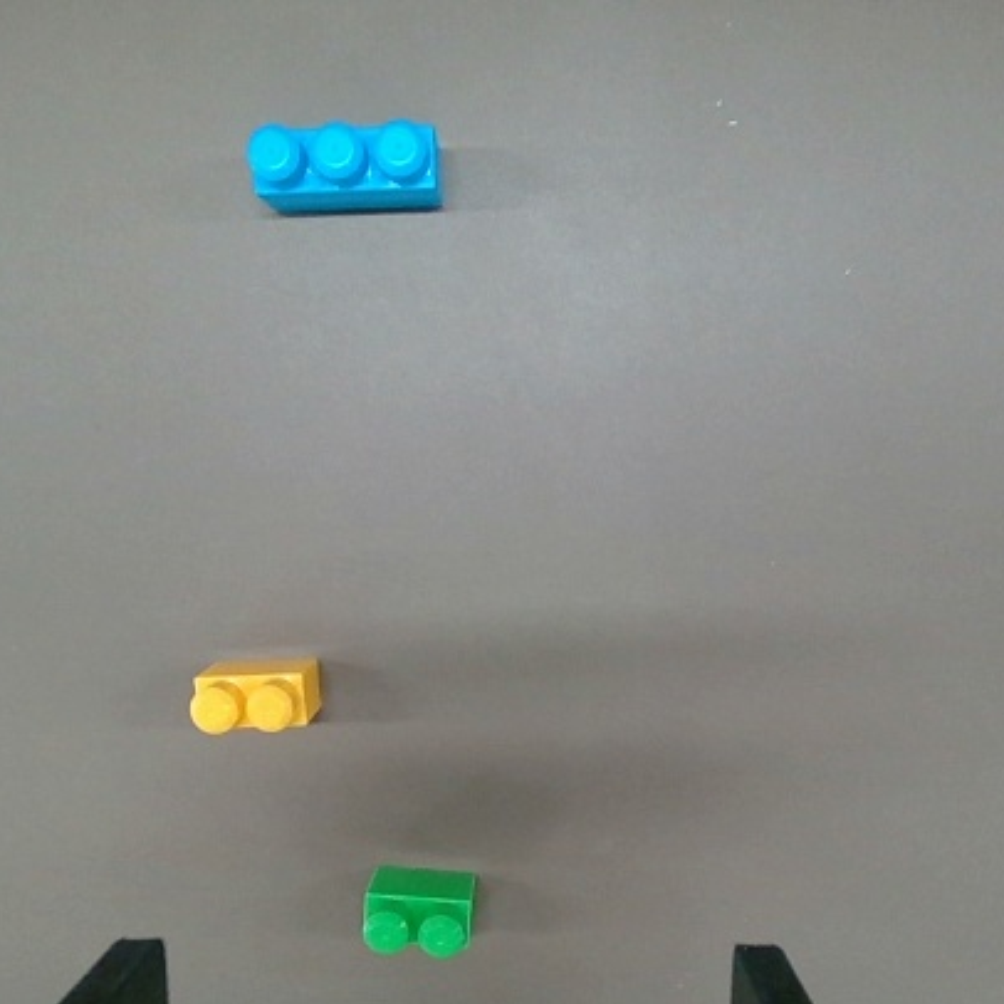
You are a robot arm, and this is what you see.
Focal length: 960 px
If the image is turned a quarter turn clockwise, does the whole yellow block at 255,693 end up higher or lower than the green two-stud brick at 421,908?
higher
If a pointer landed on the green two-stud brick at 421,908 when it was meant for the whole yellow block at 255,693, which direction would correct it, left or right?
left
